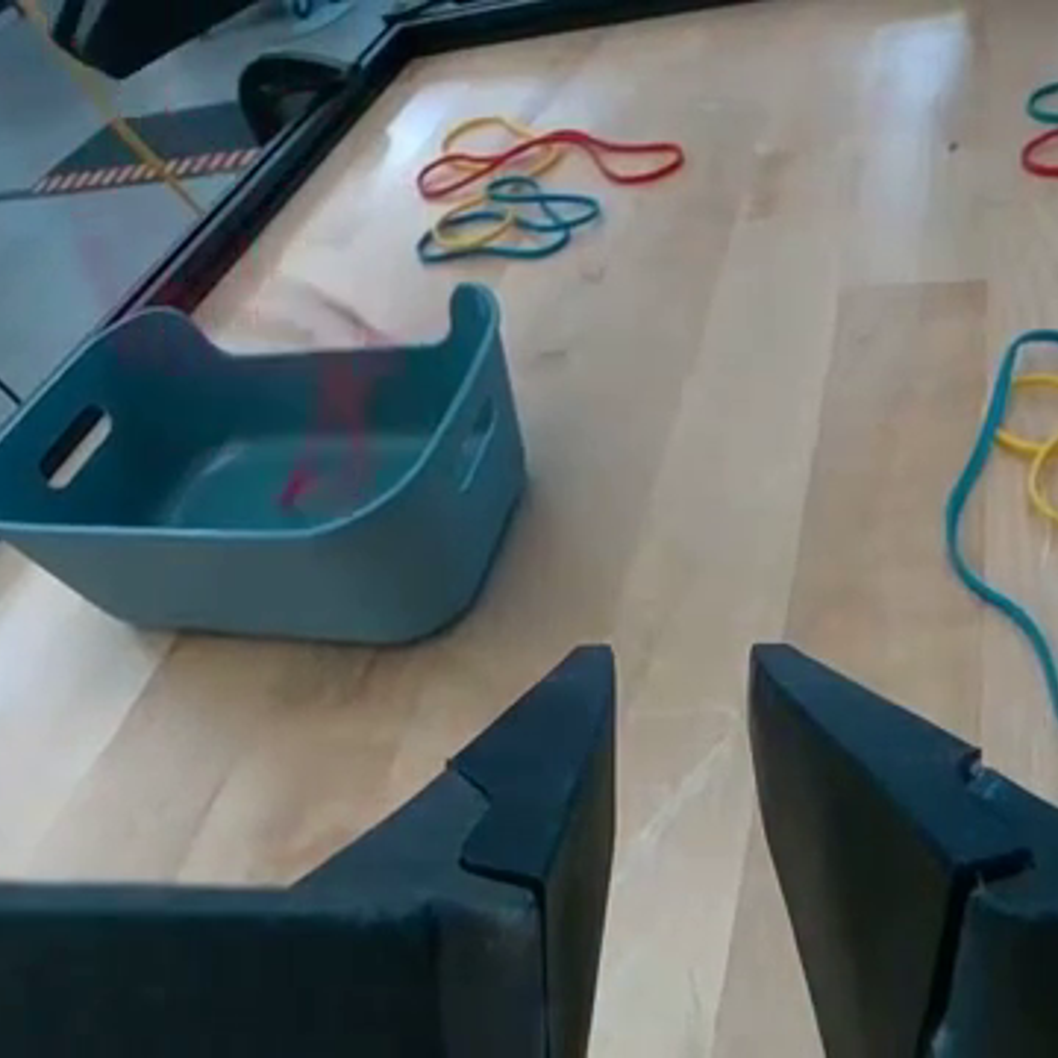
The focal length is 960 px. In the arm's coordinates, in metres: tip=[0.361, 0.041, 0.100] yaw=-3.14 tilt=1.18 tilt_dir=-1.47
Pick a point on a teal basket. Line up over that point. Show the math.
Teal basket: pixel (180, 533)
Spot straight below the gripper: (778, 1036)
Gap right in the picture ≈ -0.125 m
Gap up in the picture ≈ 0.102 m
Picture right, in the arm's axes = (cos(yaw), sin(yaw)) = (cos(-3.14), sin(-3.14)) = (-1.000, -0.002)
Picture up, in the arm's axes = (-sin(yaw), cos(yaw)) = (0.002, -1.000)
Move = gap right × picture right + gap up × picture up = -0.125 × (-1.000, -0.002) + 0.102 × (0.002, -1.000) = (0.125, -0.102) m
Goal = tip + move = (0.361, 0.041) + (0.125, -0.102) = (0.486, -0.061) m
Distance to move = √(0.125² + (-0.102)²) = 0.161 m
Already lined up (within 0.02 m)? 0.161 ≥ 0.02, so no
